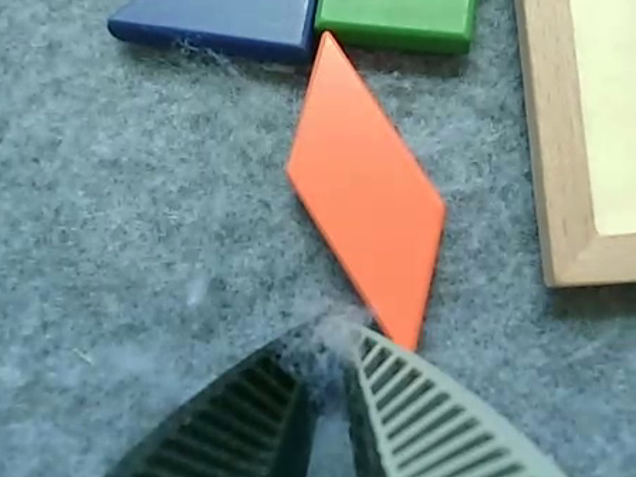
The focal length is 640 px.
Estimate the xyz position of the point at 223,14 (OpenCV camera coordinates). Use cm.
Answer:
(-2.1, -4.9, 14.4)

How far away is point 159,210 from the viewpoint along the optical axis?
14.7 cm

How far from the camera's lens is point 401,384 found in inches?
4.17

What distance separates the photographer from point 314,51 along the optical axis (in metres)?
0.145

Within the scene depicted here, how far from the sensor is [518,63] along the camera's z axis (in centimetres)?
14.1

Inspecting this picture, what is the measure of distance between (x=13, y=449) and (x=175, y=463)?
0.228ft

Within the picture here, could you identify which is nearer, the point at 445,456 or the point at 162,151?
the point at 445,456

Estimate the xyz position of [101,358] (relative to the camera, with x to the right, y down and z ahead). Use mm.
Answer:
(-46, 26, 144)

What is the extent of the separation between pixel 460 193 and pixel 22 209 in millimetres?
99

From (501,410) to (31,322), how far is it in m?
0.103

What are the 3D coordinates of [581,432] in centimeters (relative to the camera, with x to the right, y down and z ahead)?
(5.3, 3.9, 12.7)

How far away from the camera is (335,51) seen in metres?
0.137

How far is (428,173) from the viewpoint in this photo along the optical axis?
0.459 feet

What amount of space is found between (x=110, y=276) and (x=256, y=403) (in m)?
0.057

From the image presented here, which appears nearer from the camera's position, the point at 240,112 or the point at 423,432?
the point at 423,432

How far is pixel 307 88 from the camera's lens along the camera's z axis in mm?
147

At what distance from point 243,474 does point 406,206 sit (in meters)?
0.062

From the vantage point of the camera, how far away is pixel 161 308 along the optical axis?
0.471 feet

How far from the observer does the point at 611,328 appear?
12.9 centimetres
